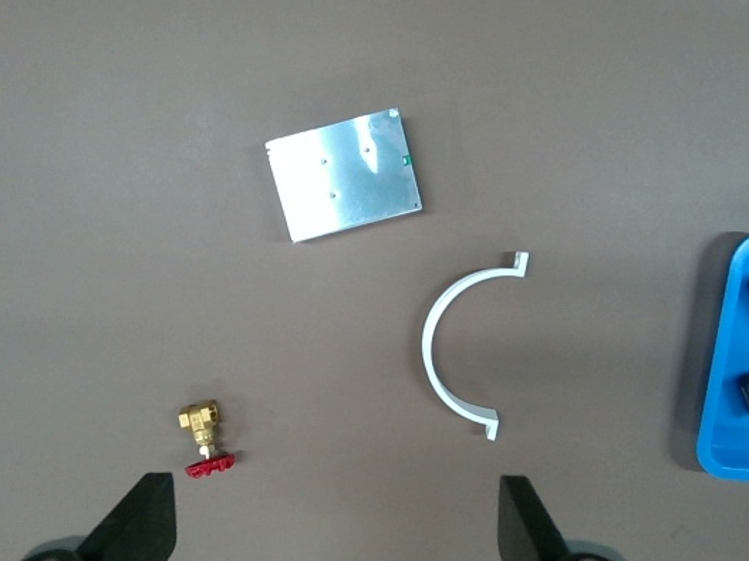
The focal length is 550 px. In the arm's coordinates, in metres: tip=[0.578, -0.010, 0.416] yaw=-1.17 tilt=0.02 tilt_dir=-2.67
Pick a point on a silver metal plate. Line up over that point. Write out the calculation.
Silver metal plate: pixel (343, 173)
Spot straight below the gripper: (361, 311)
Offset right in the image ≈ -0.013 m
Offset up in the image ≈ 0.138 m
Image right, in the arm's axes = (cos(yaw), sin(yaw)) = (cos(-1.17), sin(-1.17)) = (0.390, -0.921)
Image up, in the arm's axes = (-sin(yaw), cos(yaw)) = (0.921, 0.390)
Move = offset right × image right + offset up × image up = -0.013 × (0.390, -0.921) + 0.138 × (0.921, 0.390) = (0.122, 0.066) m
Target = tip + move = (0.578, -0.010) + (0.122, 0.066) = (0.700, 0.056) m
Distance to move = √(0.122² + 0.066²) = 0.139 m
Lined up before moving (within 0.02 m)? 0.139 ≥ 0.02, so no
